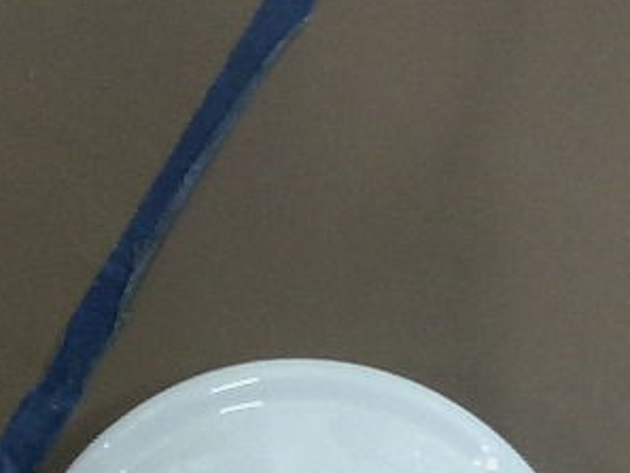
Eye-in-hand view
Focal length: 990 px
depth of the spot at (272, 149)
7.7 inches.
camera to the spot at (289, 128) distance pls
7.7 inches.
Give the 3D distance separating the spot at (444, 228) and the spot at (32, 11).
3.7 inches.
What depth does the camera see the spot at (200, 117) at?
7.7 inches.
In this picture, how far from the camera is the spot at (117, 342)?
7.5 inches.
